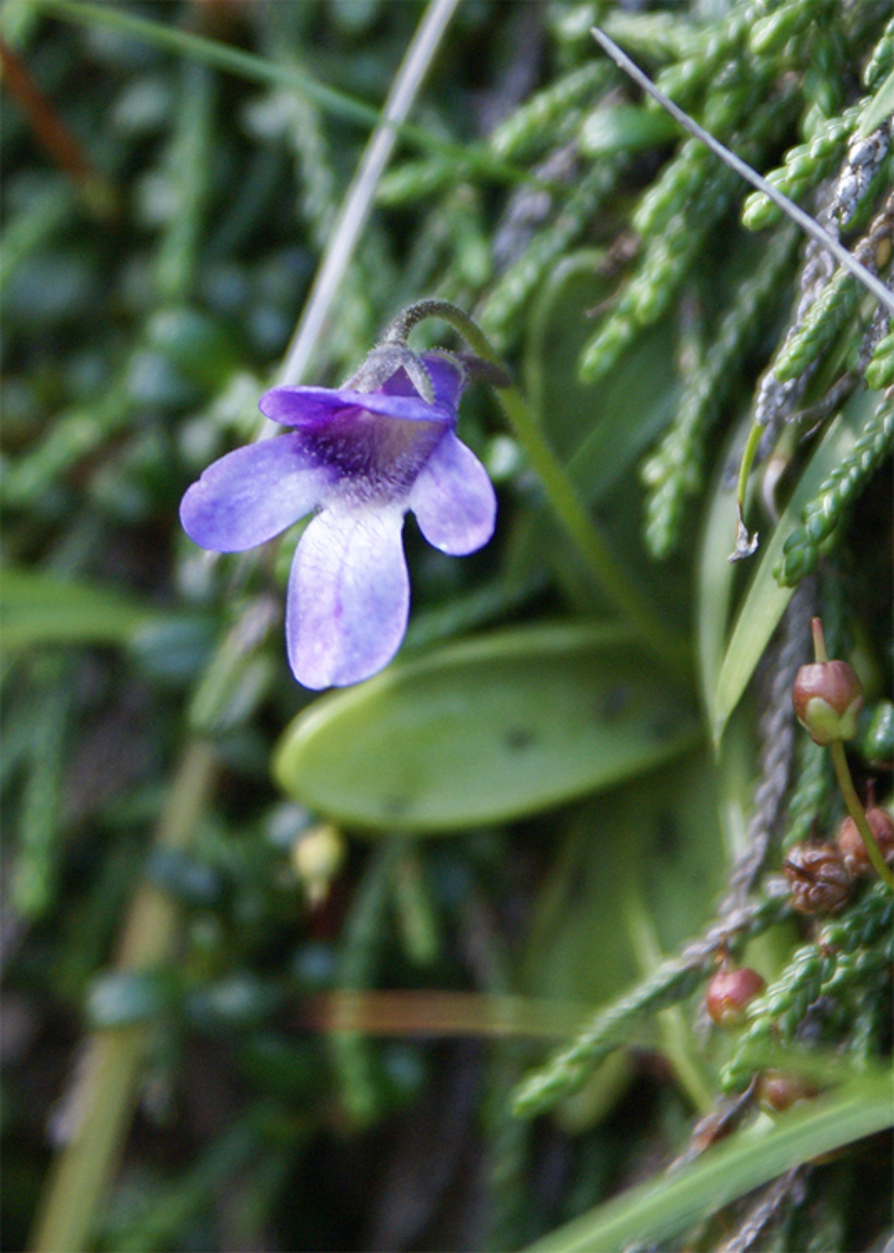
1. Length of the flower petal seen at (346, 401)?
0.010 m.
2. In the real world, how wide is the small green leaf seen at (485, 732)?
0.012 m.
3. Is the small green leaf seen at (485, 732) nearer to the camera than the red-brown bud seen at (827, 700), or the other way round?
The red-brown bud.
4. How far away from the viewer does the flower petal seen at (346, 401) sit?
0.085 m.
